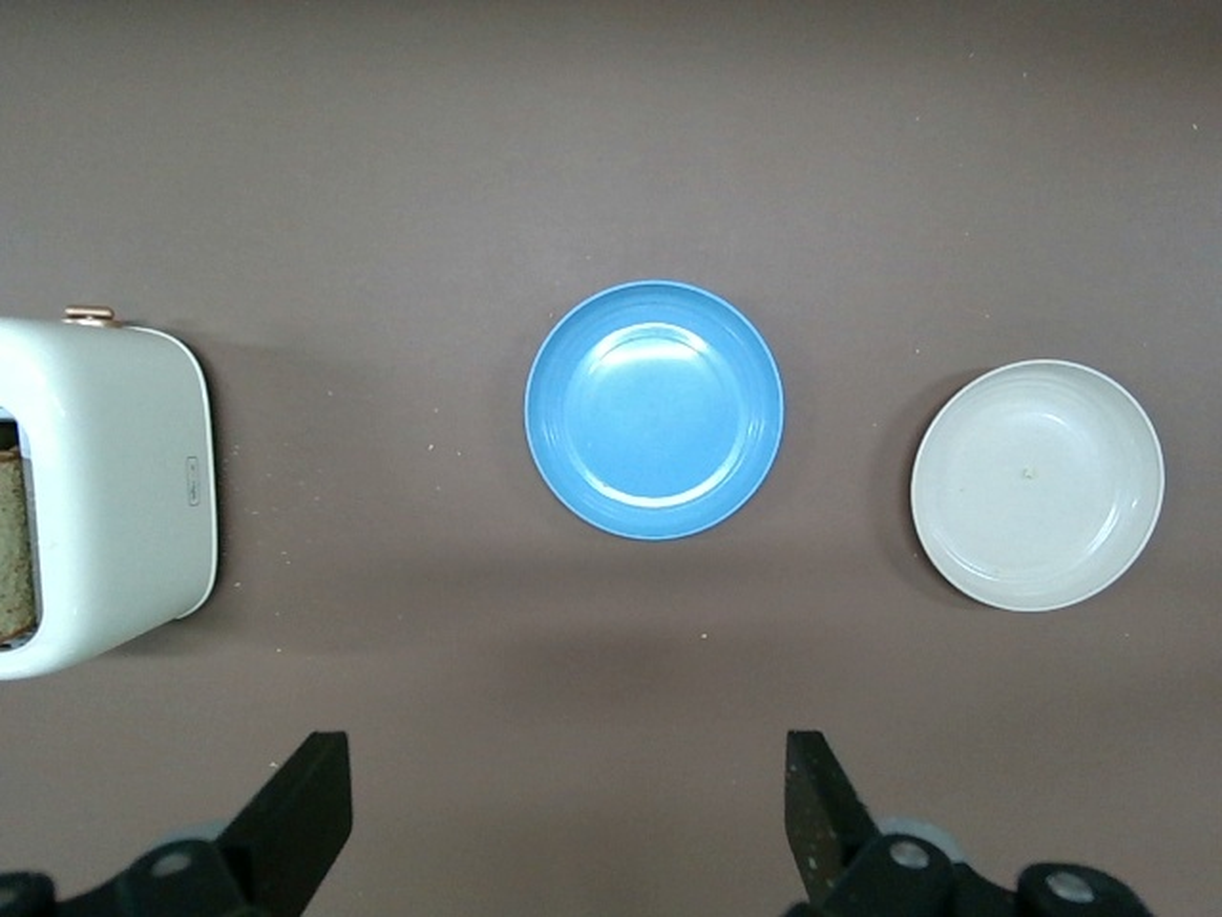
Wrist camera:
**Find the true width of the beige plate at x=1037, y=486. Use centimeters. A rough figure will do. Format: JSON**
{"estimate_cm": 20}

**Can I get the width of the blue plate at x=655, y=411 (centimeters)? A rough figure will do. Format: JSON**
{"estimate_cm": 20}

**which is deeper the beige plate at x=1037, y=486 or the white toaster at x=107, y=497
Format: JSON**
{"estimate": "beige plate"}

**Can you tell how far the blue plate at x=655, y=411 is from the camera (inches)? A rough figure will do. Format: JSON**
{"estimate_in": 23}

